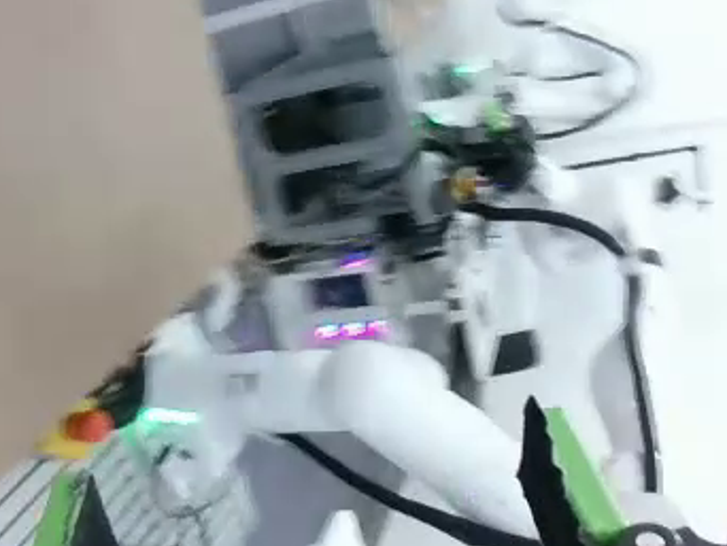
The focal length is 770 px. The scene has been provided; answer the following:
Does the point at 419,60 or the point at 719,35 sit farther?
the point at 719,35

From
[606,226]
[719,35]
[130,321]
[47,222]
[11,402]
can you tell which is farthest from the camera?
[719,35]

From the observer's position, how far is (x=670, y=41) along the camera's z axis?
3.729 m

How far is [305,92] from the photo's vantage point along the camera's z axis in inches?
114.26

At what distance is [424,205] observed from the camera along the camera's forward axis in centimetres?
275.0

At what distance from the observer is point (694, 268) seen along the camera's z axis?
424.2 cm

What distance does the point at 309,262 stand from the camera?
10.637 ft

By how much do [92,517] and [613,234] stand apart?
958 millimetres

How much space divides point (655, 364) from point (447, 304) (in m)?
2.248

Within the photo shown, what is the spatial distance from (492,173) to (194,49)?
438mm

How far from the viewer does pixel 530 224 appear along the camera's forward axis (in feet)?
3.441

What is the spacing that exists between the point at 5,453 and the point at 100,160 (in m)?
0.339

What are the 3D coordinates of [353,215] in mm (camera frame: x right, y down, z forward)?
(-36, -227, 3033)

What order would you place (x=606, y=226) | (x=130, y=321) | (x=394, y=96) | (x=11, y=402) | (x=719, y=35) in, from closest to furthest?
(x=11, y=402), (x=130, y=321), (x=606, y=226), (x=394, y=96), (x=719, y=35)

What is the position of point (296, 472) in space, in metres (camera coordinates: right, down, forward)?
(-0.287, 0.885, 3.308)

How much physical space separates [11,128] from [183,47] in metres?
0.361

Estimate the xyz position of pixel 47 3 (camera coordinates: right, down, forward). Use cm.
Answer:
(-32.9, -28.8, 72.9)

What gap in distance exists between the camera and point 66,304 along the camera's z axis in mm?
733

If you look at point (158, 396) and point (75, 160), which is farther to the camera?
point (158, 396)

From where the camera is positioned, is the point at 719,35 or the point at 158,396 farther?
the point at 719,35

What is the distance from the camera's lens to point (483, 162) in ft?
3.266

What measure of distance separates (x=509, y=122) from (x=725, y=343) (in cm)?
359.0

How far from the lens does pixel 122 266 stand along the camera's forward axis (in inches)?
32.49
